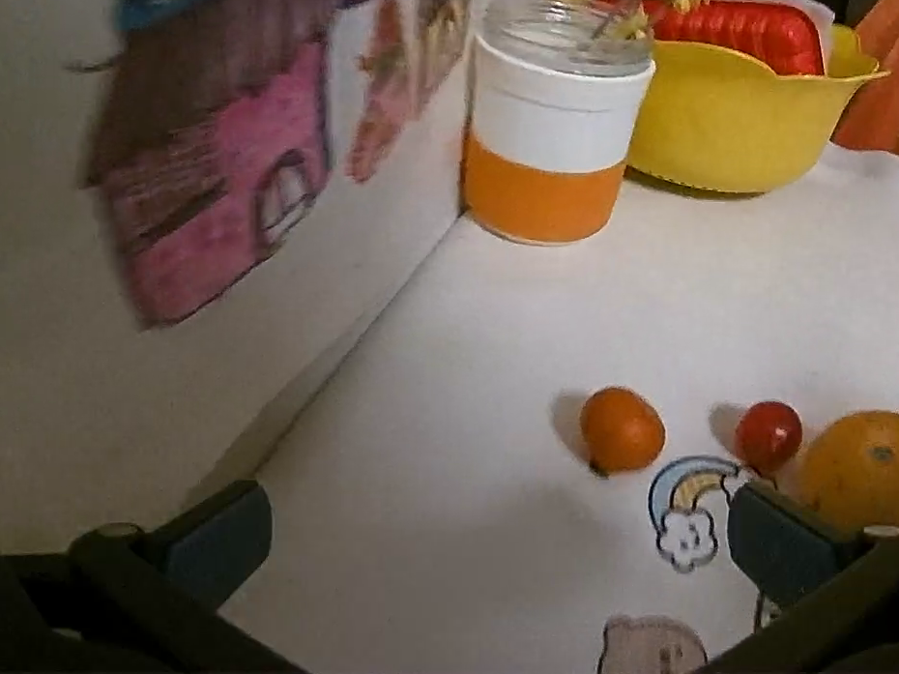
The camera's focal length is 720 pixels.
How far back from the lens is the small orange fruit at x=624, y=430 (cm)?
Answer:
Depth: 22 cm.
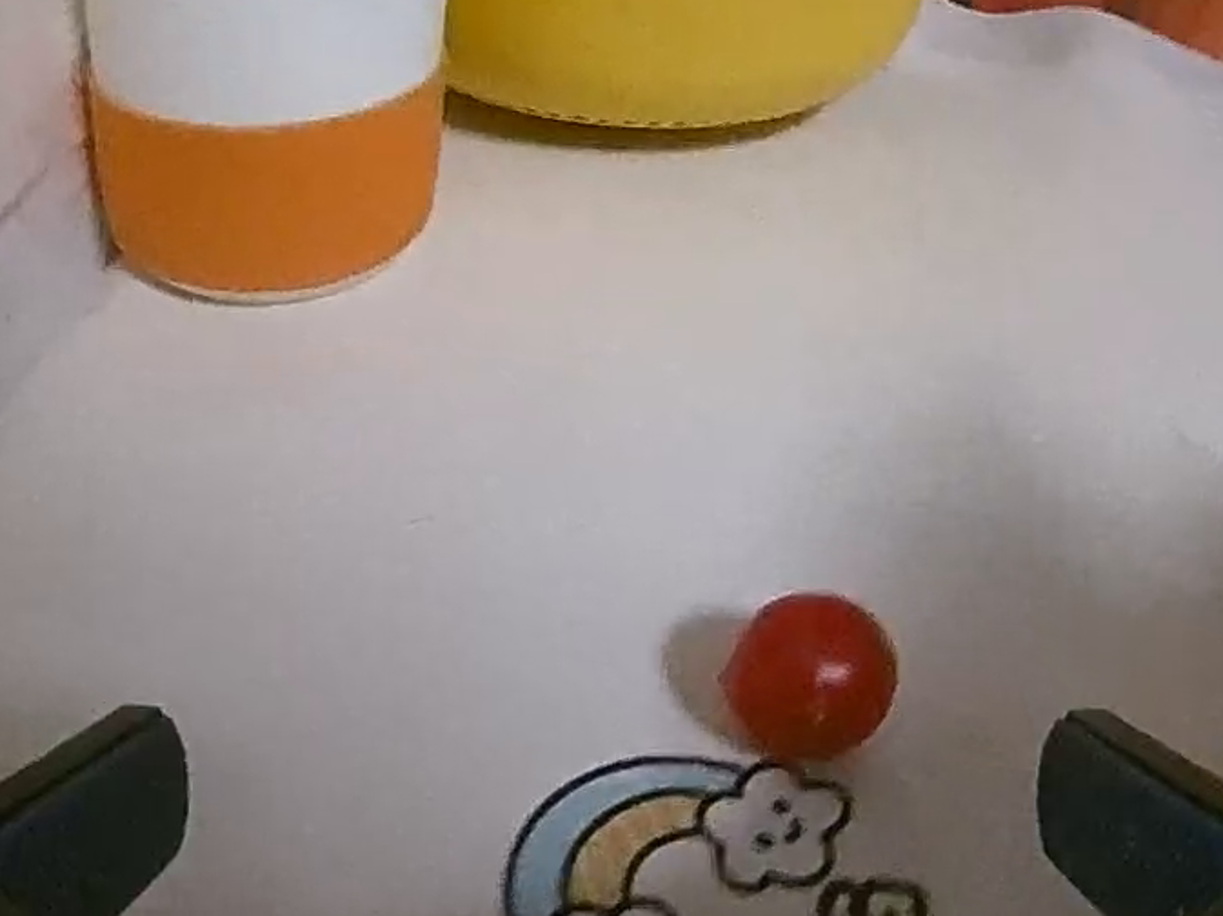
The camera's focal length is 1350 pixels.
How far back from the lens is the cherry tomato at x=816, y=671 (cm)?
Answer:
Depth: 18 cm.
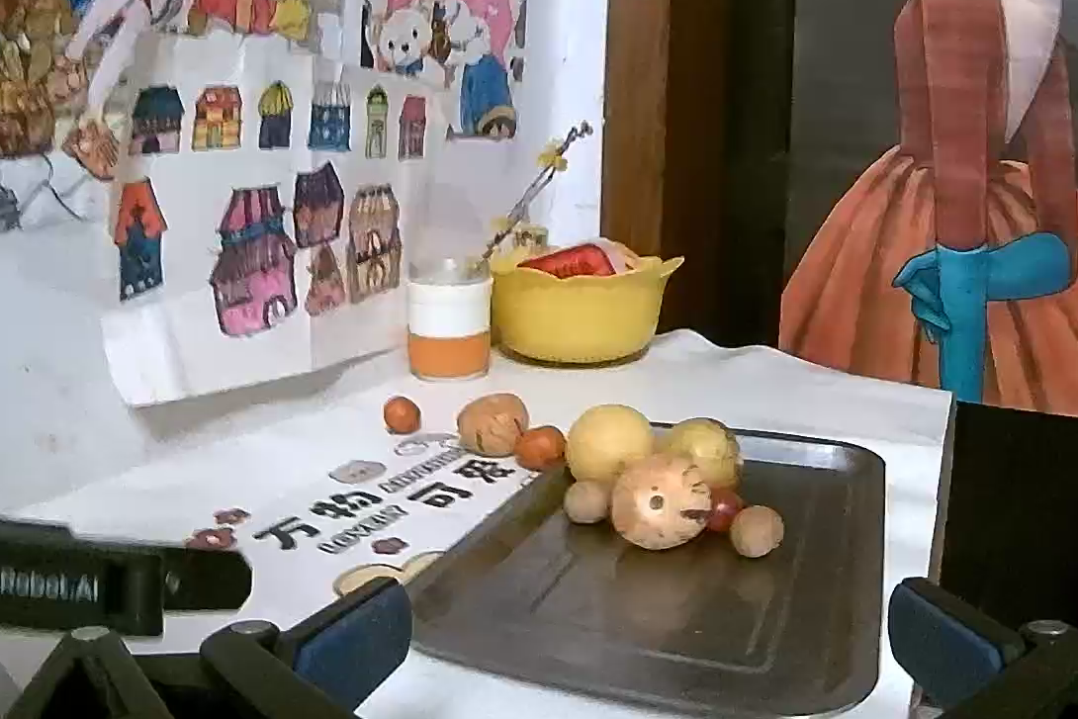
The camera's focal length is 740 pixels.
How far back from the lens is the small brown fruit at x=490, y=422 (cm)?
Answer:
Depth: 48 cm.
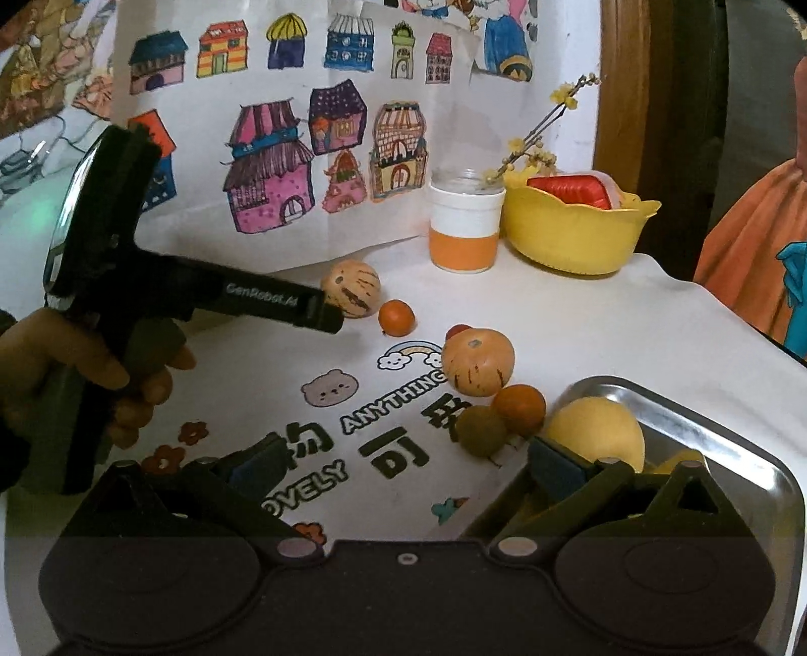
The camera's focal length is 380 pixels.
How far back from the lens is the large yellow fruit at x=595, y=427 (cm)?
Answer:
Depth: 16 cm.
